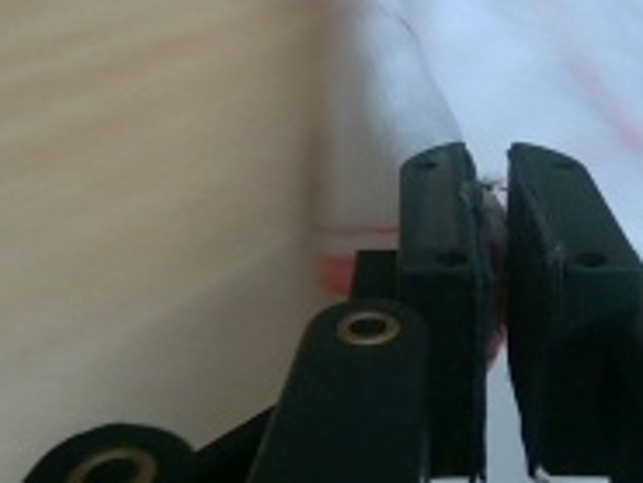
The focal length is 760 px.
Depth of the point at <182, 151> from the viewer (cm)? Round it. 17 centimeters from the camera.
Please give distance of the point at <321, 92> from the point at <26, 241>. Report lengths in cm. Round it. Best guess: 7 centimeters.
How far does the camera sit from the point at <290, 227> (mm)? Somewhere near 159 millimeters.
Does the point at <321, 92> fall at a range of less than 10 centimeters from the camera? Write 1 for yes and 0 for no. 0
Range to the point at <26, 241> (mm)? It's roughly 154 millimeters from the lens.
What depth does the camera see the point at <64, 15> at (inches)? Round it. The camera is 7 inches from the point at <64, 15>.
